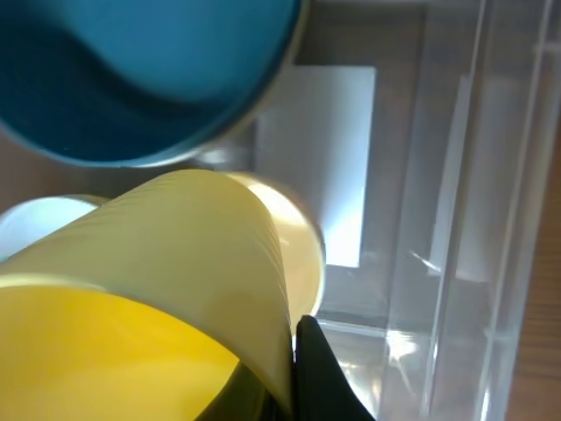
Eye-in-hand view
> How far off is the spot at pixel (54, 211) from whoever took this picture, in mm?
212 millimeters
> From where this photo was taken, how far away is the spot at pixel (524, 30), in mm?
213 millimeters
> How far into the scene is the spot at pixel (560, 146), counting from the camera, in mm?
217 millimeters
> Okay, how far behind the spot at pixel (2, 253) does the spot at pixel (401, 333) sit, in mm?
32 millimeters
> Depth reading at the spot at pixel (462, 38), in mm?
219 millimeters
